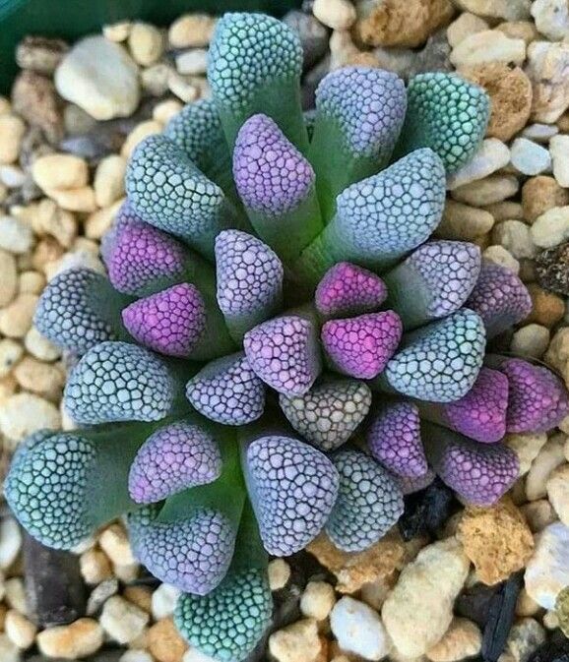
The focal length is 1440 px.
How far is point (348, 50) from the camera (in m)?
0.173
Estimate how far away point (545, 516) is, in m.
0.159
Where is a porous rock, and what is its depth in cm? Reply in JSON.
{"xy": [425, 597], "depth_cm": 15.7}
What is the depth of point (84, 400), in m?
0.140
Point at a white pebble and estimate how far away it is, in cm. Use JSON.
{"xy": [99, 79], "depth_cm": 18.2}
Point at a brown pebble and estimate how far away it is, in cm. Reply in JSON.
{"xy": [359, 561], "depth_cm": 15.8}
